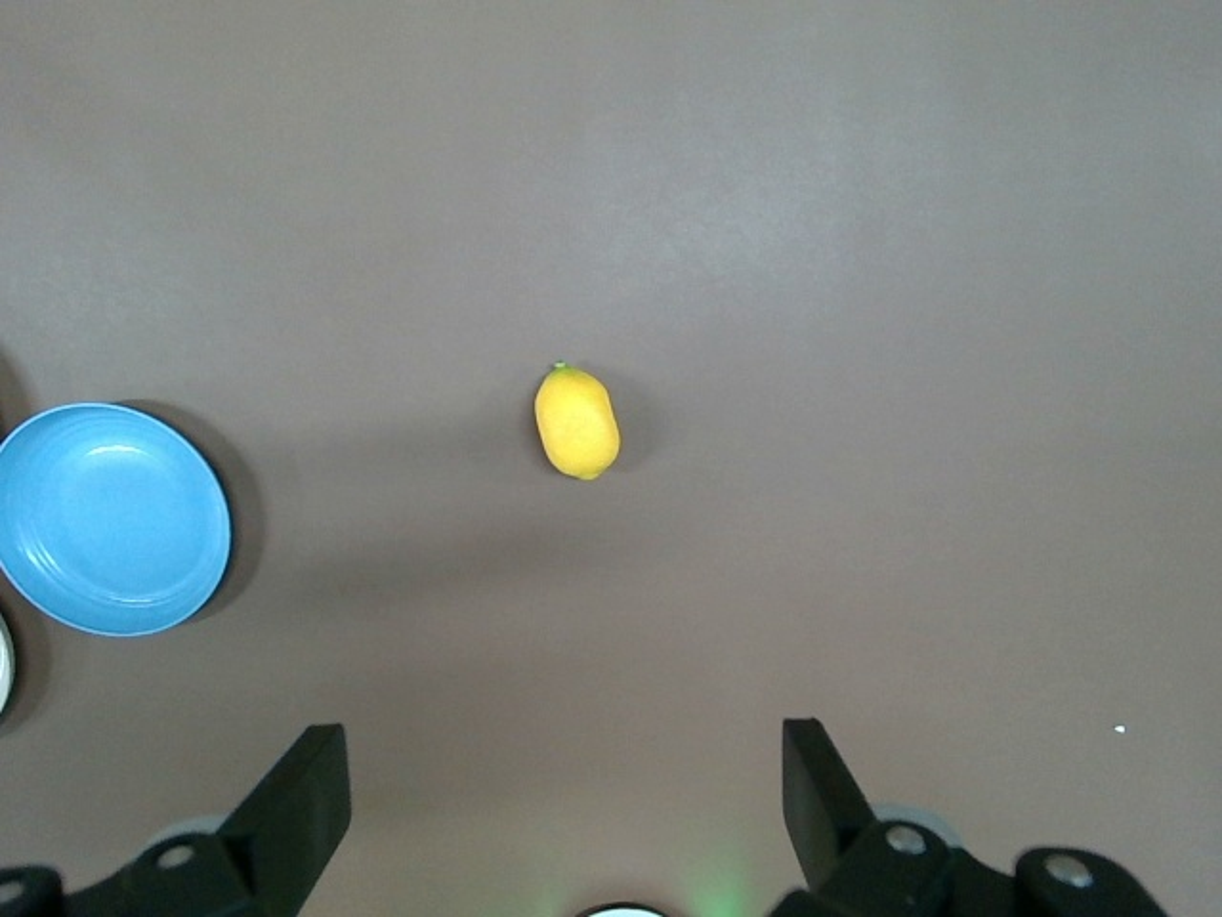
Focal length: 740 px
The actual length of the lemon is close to 91 mm.
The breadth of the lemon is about 58 mm.
